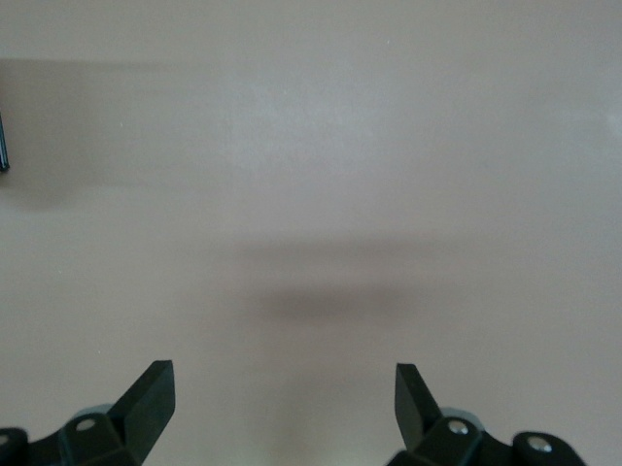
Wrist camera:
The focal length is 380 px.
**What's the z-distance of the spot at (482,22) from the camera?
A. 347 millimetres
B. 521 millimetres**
B

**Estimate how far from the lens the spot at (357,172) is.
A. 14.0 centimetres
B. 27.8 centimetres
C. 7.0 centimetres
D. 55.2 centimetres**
D

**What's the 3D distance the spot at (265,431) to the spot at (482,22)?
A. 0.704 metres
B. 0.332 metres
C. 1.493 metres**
A

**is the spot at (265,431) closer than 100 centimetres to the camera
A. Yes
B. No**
A

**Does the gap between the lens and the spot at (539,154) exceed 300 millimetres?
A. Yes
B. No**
A

